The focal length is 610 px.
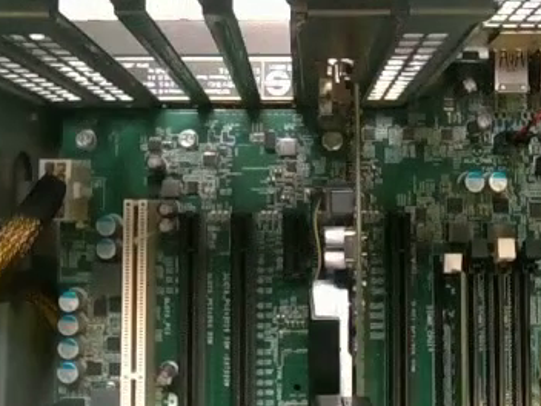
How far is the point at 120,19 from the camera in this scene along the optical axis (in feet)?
0.473

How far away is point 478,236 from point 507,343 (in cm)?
4.4

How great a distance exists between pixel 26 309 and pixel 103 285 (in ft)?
0.096

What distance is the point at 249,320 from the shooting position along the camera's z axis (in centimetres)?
24.4

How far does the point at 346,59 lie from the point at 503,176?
0.094 meters

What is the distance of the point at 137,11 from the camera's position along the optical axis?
14.1 cm

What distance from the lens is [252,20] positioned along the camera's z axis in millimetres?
149

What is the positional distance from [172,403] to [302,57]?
0.148 metres

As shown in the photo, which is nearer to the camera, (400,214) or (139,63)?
(139,63)

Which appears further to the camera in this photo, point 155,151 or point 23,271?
point 155,151

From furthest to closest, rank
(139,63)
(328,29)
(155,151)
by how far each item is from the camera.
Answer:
(155,151) → (139,63) → (328,29)

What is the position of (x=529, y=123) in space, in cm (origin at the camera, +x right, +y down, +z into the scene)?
(9.6, -2.9, 21.8)

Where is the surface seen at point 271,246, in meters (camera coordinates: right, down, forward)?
(0.001, 0.018, 0.245)

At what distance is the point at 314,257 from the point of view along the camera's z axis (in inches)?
9.50

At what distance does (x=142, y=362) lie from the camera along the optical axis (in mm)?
234

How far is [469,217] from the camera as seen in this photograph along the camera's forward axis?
24.2 cm

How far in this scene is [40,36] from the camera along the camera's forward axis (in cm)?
15.6

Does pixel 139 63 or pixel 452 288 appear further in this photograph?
pixel 452 288

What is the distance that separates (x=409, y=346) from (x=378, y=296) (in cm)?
2.3

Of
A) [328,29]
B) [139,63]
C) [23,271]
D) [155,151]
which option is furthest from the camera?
[155,151]

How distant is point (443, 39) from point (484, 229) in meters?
0.110

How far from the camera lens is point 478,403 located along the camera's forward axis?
0.778 feet

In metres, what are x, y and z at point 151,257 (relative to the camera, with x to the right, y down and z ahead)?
(-0.047, 0.021, 0.241)
